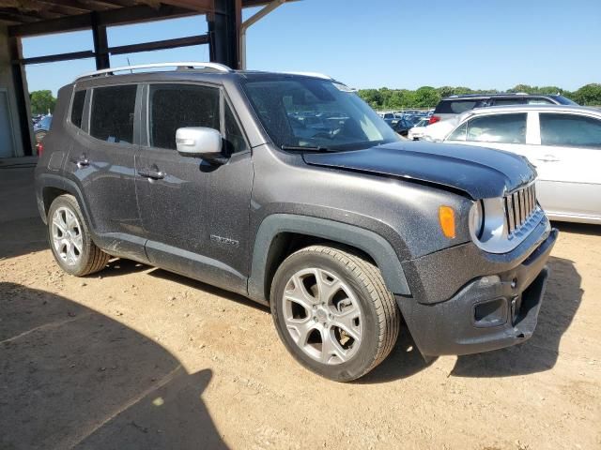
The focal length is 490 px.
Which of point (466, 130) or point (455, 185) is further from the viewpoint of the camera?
point (466, 130)

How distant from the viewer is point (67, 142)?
4.62 metres

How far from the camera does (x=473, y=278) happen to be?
255cm

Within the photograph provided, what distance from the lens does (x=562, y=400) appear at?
280 cm

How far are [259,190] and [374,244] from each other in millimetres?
879

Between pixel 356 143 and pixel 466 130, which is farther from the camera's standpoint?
pixel 466 130

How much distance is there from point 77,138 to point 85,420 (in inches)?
109

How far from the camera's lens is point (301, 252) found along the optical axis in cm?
298

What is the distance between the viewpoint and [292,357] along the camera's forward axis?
325cm

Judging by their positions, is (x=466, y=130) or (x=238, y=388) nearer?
(x=238, y=388)

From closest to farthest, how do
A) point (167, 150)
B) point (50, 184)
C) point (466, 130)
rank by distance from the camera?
1. point (167, 150)
2. point (50, 184)
3. point (466, 130)

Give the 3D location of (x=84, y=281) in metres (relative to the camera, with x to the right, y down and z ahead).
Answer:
(-2.08, 0.55, 4.73)

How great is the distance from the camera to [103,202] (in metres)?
4.23

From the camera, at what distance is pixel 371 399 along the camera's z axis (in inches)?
111

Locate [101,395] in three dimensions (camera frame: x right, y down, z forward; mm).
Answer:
(-1167, 1001, 2885)

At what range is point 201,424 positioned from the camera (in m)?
2.62

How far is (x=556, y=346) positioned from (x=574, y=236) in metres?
3.22

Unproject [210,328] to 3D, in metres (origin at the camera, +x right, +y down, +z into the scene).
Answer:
(-0.68, 0.78, 3.70)

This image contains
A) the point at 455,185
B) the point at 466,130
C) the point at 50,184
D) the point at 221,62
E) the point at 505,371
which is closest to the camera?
the point at 455,185

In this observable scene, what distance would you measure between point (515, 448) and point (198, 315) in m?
2.43

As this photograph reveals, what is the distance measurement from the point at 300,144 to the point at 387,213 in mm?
948

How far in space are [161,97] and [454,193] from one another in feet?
7.96

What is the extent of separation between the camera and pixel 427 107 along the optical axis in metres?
77.2
